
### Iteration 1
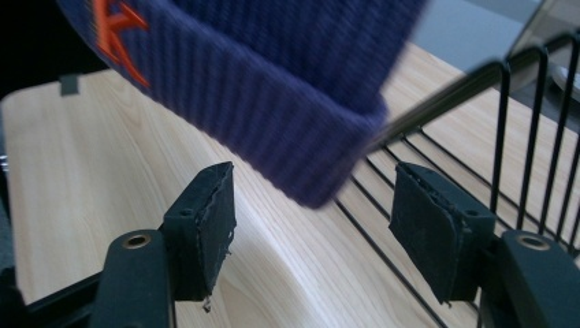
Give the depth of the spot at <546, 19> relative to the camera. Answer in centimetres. 107.0
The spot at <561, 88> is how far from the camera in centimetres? 144.8
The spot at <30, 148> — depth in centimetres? 31.1

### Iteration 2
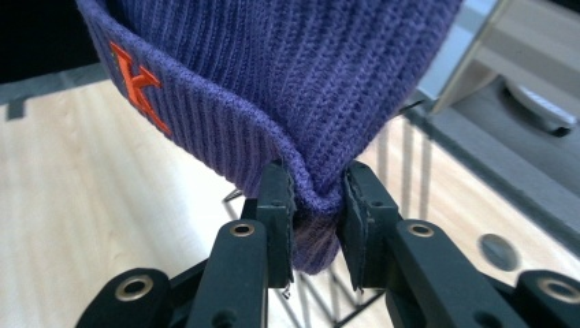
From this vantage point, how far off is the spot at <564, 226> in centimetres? 111.7
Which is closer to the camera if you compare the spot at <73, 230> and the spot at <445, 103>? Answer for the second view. spot at <73, 230>
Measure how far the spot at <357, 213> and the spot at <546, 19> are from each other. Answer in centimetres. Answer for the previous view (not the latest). 130.1
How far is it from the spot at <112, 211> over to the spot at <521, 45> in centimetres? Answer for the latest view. 139.2
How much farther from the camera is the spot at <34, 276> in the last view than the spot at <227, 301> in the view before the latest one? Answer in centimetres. 7.4
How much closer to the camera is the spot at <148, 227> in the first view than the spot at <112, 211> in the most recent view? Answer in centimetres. 9.0
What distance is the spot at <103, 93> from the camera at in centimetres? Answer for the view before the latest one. 37.9
